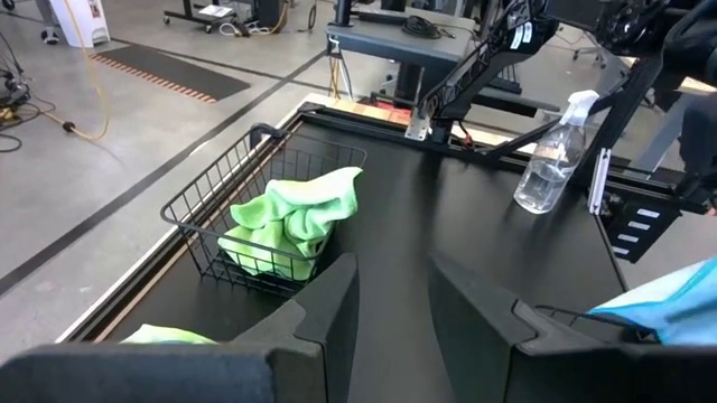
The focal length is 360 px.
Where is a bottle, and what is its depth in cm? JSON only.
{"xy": [561, 144], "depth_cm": 69.1}
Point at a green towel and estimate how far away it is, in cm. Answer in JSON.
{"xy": [285, 219], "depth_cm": 58.3}
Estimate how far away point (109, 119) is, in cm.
250.2
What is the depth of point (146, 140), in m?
2.349
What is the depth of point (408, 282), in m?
0.586
